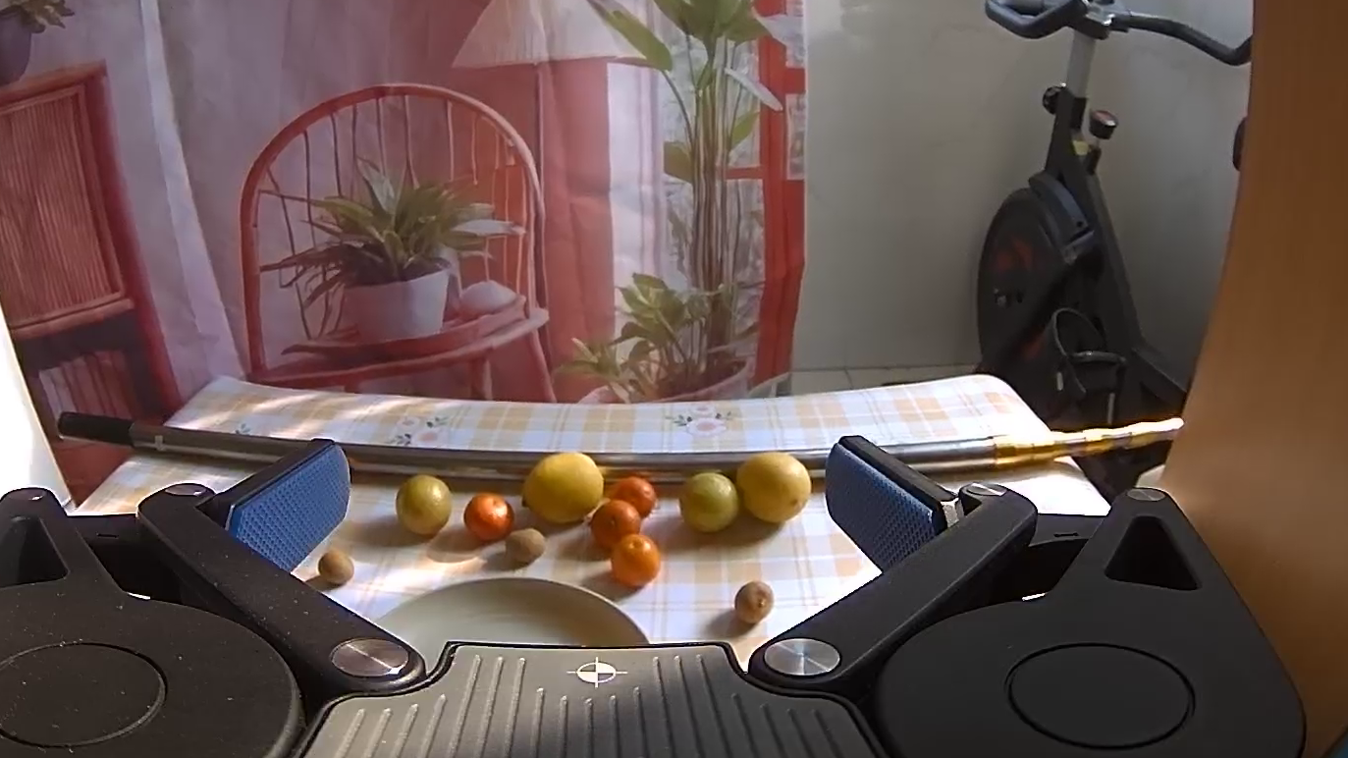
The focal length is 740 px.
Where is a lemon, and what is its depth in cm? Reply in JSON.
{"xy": [564, 486], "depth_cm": 55.4}
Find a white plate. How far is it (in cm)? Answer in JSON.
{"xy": [514, 612], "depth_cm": 46.8}
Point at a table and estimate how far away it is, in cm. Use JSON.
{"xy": [833, 564], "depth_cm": 49.7}
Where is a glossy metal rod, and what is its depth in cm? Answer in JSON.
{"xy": [465, 455], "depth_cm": 62.2}
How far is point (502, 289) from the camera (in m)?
1.02
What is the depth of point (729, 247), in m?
1.20
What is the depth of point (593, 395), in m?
1.16
